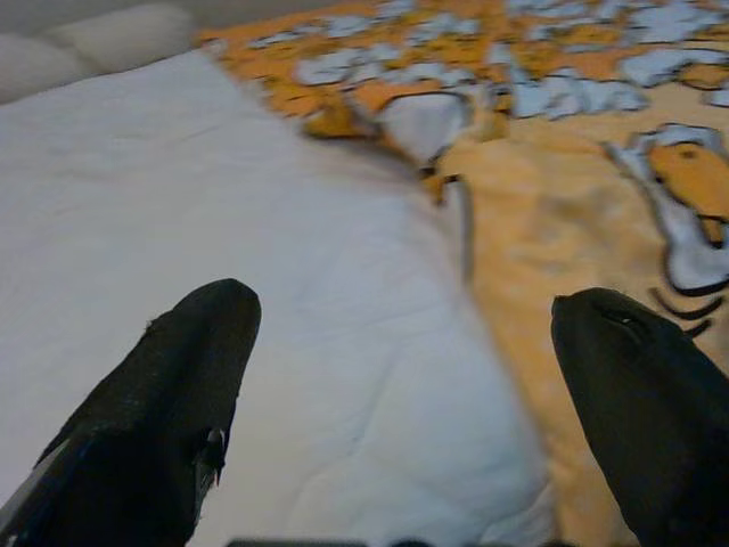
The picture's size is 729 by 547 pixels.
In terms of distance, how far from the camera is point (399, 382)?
12.25 inches

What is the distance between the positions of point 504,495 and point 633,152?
32.3cm

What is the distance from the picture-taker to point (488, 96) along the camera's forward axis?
20.78 inches

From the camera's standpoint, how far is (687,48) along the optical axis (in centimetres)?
65.0

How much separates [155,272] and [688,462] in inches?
17.13

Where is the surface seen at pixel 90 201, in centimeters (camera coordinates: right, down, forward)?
(-33.5, -8.7, 55.6)

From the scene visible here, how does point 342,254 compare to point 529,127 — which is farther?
point 529,127

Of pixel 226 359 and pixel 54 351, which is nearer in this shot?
pixel 226 359

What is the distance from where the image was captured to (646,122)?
0.491m

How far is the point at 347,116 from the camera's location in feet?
1.686

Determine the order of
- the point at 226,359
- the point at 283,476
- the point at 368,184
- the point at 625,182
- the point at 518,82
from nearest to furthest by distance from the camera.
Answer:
the point at 226,359 < the point at 283,476 < the point at 625,182 < the point at 368,184 < the point at 518,82

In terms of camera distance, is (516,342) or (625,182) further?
(625,182)

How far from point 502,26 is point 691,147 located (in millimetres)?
549

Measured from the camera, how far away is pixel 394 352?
1.073ft

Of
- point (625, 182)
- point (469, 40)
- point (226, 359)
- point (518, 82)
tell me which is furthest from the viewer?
point (469, 40)

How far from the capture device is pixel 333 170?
53.4 centimetres

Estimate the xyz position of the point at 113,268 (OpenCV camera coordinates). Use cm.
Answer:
(-24.3, -0.6, 43.9)

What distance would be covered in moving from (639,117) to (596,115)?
0.043 m

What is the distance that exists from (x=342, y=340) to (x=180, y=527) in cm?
27.0

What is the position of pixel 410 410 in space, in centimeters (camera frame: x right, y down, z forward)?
(2.5, 8.7, 29.8)

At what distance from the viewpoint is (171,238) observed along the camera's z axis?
46.6cm

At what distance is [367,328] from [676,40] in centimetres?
67.8

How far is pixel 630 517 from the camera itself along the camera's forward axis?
73 mm
